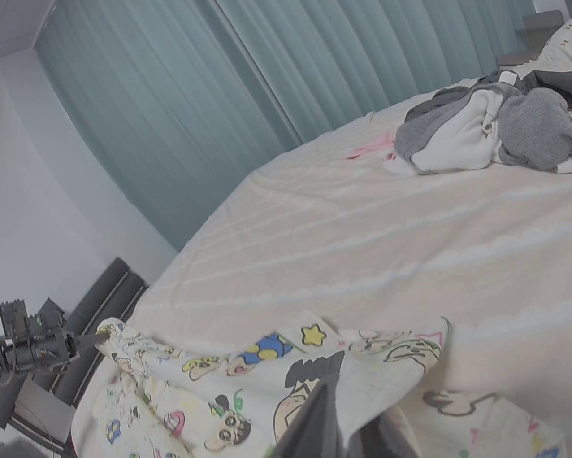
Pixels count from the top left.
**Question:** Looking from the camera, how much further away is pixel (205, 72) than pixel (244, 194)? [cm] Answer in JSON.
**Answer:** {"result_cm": 35.8}

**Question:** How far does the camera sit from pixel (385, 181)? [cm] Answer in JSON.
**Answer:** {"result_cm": 36.2}

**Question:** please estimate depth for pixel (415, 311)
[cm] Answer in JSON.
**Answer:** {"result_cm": 15.7}

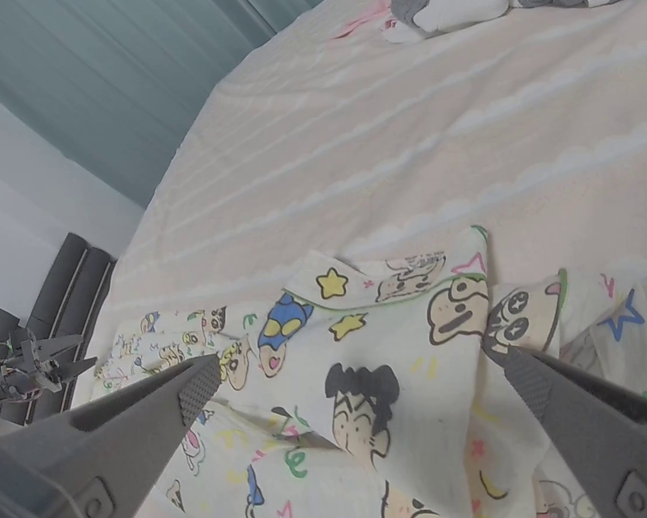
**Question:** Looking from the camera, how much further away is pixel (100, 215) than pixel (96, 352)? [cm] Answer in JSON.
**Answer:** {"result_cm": 131.4}

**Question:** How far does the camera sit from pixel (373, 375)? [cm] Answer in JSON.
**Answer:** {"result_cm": 13.5}

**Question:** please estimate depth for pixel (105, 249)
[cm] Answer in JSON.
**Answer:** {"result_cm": 189.8}

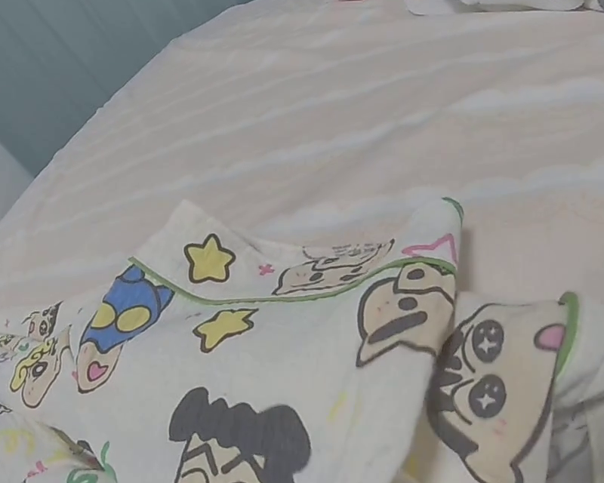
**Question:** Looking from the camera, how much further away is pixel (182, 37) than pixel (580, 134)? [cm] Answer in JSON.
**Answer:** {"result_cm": 103.9}

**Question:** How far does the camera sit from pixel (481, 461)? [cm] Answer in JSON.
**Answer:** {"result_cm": 7.5}

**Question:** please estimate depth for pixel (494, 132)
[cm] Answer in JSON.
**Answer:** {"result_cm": 18.9}

